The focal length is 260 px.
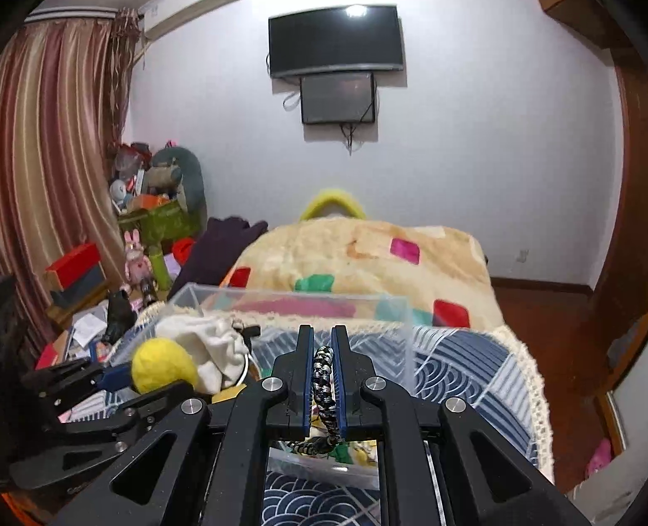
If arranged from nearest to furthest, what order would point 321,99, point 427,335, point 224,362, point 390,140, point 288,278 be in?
point 224,362
point 427,335
point 288,278
point 321,99
point 390,140

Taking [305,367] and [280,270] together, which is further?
[280,270]

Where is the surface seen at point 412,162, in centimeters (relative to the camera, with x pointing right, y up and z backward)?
(48.6, 55.8, -129.4)

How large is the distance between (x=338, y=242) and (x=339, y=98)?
2.995 ft

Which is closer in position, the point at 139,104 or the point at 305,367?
the point at 305,367

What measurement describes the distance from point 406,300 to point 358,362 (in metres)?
0.143

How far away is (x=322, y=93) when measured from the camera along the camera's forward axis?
1.150 m

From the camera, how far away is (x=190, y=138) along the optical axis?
146.9 centimetres

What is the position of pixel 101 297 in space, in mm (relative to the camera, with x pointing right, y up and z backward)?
(-965, -142, -808)

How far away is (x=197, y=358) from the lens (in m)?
0.165

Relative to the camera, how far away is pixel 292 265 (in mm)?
658

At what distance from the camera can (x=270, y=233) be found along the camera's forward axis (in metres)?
0.808

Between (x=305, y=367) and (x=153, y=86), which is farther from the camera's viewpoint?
(x=153, y=86)

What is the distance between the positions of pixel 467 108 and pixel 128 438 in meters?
1.619

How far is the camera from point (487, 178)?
3.987 ft

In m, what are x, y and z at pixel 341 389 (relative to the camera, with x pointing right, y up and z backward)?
(0.006, -0.042, -0.079)

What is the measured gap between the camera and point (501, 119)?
1031 mm

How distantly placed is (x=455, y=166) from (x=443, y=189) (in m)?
0.157

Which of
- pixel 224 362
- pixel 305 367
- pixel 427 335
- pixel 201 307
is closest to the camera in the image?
pixel 305 367

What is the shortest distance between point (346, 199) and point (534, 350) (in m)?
1.381

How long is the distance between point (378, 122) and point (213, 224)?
1.000 meters

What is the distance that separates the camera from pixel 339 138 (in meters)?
1.322

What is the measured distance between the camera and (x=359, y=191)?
56.79 inches
